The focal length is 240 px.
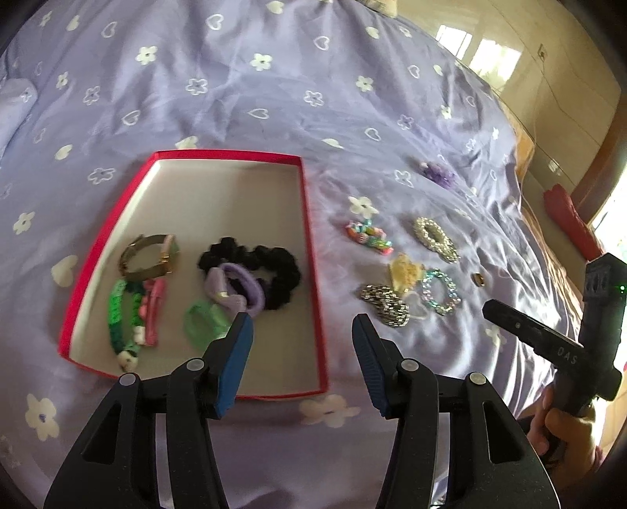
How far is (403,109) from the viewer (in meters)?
0.480

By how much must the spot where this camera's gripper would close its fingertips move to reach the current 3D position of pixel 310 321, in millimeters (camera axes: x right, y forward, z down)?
(7, 64, 18)

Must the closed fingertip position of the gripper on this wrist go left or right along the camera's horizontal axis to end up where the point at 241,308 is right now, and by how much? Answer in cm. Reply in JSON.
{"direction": "left", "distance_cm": 4.3}

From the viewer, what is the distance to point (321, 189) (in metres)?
0.320

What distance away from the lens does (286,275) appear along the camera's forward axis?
20.2 centimetres

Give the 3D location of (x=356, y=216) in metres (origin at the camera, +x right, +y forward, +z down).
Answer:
(0.069, 0.303, -0.052)

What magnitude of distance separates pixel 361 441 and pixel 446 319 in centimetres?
17.6

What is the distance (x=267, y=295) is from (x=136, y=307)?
111 millimetres

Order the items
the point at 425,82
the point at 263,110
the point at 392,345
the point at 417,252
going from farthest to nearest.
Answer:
the point at 425,82, the point at 263,110, the point at 417,252, the point at 392,345

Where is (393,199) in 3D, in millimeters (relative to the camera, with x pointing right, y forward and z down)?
(139, 342, -88)

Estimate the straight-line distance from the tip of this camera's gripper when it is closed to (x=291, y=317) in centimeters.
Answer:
6.7

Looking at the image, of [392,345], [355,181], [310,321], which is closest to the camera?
[392,345]

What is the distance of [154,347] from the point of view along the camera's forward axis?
0.153m

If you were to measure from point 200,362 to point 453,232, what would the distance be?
0.399 metres

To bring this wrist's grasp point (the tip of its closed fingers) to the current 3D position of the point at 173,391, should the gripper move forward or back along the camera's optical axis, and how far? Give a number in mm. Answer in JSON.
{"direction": "back", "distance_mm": 72}

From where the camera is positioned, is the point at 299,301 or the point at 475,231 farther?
the point at 475,231

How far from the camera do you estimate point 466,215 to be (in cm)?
39.6

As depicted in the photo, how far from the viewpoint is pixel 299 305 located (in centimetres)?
20.2

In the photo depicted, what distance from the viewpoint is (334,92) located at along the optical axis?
44.7 cm

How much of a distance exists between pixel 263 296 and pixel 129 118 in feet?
1.350

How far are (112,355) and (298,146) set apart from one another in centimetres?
36.7

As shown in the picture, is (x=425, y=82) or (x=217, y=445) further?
(x=425, y=82)

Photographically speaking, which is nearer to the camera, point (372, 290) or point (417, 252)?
point (372, 290)

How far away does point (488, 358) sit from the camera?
19.6 centimetres

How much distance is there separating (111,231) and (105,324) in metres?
0.100

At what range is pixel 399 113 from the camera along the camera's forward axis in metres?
0.488

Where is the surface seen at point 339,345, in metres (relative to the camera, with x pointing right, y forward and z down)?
(0.031, 0.189, 0.073)
